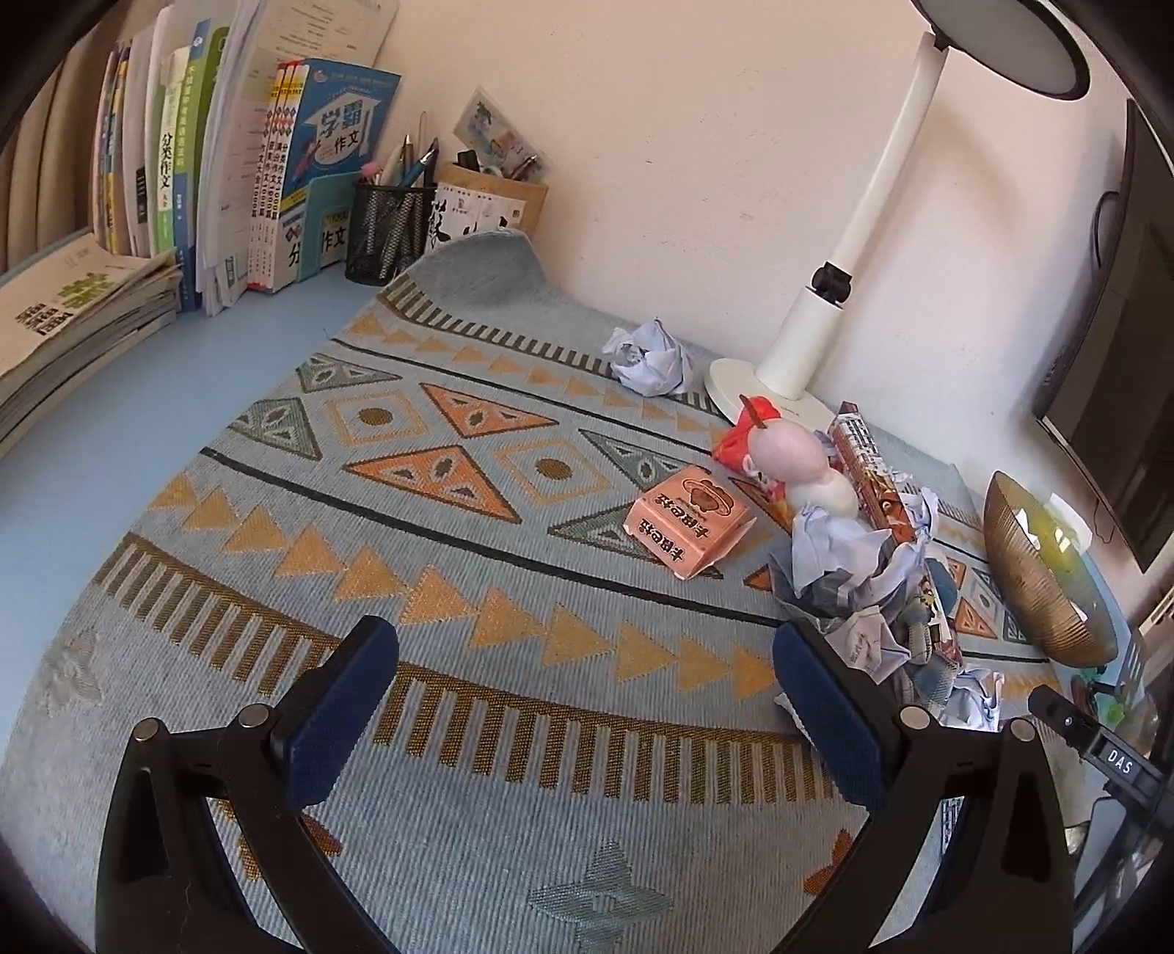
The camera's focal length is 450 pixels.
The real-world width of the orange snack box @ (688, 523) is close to 4.7 centimetres.
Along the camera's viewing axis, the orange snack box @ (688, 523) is 19.9 centimetres out.
